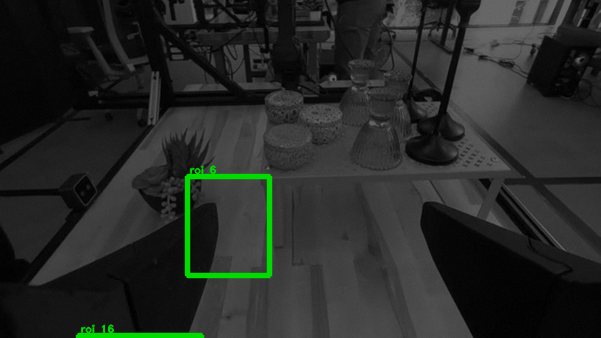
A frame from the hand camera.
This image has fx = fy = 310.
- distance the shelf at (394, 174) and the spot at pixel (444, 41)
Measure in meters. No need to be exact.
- 4.2 m
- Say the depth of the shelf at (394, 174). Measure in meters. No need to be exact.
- 0.4 m
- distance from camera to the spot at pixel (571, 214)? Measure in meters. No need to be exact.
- 1.6 m
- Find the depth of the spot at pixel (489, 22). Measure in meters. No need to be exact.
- 3.9 m
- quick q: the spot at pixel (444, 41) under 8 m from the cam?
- Yes
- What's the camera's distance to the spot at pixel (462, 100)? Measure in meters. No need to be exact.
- 2.8 m
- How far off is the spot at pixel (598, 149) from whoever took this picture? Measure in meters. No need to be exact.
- 2.1 m
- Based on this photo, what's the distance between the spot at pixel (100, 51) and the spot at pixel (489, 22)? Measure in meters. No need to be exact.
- 4.4 m
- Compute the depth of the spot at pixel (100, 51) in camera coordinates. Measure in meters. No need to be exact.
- 2.3 m
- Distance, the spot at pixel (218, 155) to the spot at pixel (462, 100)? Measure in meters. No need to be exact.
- 2.8 m
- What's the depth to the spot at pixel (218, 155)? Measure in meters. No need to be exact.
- 0.7 m
